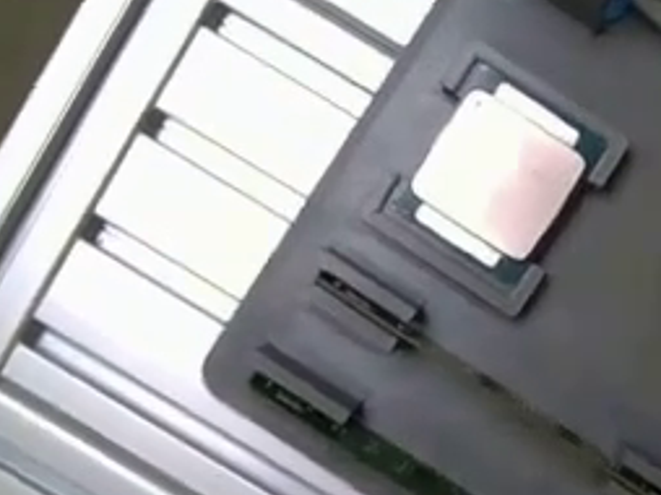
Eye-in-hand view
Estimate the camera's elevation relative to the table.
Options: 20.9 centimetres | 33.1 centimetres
33.1 centimetres
